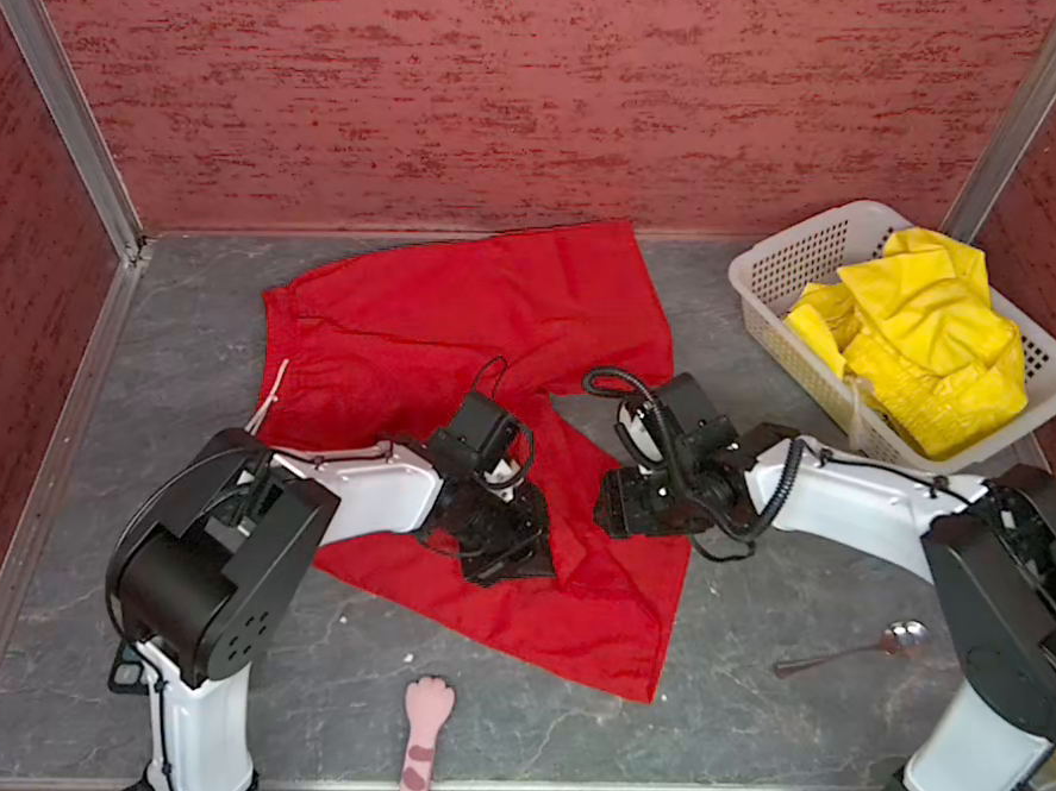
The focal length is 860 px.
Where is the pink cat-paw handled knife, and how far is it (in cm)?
(429, 702), 81.3 cm
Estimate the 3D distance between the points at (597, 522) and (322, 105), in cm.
61.9
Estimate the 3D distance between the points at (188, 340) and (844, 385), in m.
0.81
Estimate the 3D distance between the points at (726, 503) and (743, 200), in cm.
64.0
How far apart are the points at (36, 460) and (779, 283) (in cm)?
96.1
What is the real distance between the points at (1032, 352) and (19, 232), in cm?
119.5
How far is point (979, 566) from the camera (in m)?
0.48
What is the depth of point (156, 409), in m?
1.05
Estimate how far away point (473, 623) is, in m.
0.88
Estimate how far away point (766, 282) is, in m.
1.12
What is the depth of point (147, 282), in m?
1.20
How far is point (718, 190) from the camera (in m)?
1.21
